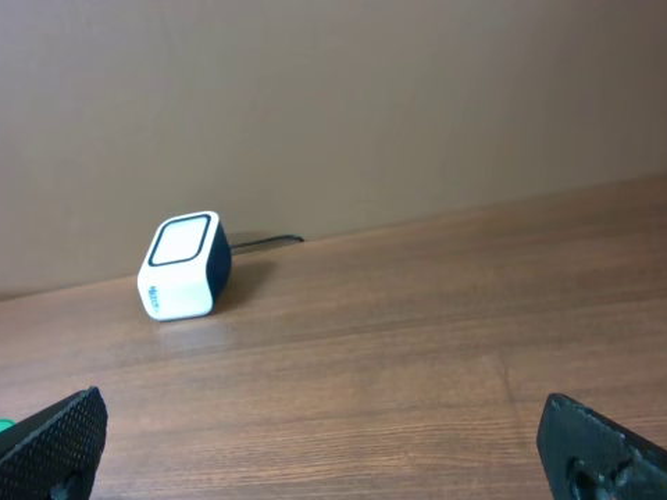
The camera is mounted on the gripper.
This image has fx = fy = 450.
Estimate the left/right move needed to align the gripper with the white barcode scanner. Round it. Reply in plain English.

Best guess: 16cm left.

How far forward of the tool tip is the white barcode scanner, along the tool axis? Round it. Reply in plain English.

The white barcode scanner: 38cm.

